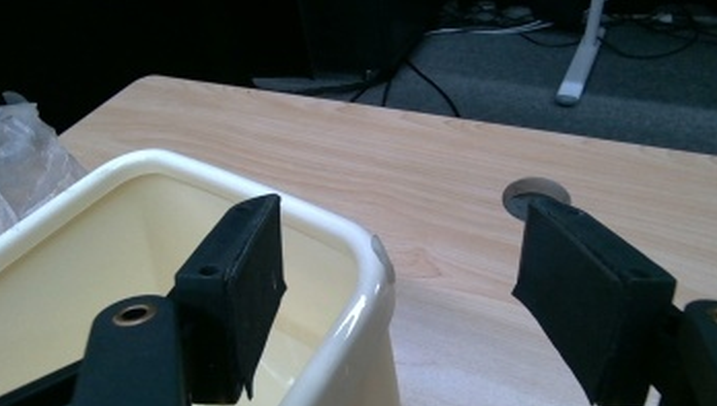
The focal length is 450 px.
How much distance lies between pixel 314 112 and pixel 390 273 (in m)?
0.367

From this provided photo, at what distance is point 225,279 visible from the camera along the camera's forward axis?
0.227ft

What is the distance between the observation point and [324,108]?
1.592ft

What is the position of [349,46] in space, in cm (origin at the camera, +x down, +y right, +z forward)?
(-55.9, -3.3, 159.1)

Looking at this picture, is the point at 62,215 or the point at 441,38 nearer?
the point at 62,215

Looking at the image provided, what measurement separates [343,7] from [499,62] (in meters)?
0.622

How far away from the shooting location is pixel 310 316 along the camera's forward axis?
0.762 ft

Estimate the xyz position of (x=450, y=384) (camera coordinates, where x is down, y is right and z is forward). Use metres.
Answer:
(0.105, 0.053, 0.259)

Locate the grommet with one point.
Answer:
(518, 198)

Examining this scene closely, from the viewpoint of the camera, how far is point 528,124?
4.529 ft

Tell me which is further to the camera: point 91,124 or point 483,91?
point 483,91

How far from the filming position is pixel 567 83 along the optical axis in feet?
4.739

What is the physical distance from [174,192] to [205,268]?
162 millimetres

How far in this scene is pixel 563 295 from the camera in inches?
3.30

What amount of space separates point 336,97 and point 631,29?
3.723 feet

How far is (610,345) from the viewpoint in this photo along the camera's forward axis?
7.1 cm

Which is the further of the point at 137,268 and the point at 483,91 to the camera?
the point at 483,91

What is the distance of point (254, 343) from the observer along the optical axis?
0.265ft
